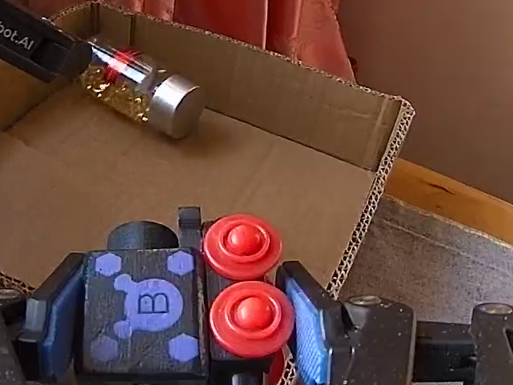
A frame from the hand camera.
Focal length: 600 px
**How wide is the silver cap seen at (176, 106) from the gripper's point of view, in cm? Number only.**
4

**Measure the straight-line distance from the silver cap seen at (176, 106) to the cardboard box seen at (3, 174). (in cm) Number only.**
12

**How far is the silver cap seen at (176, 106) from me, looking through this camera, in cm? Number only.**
40

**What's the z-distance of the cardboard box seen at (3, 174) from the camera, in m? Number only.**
0.37

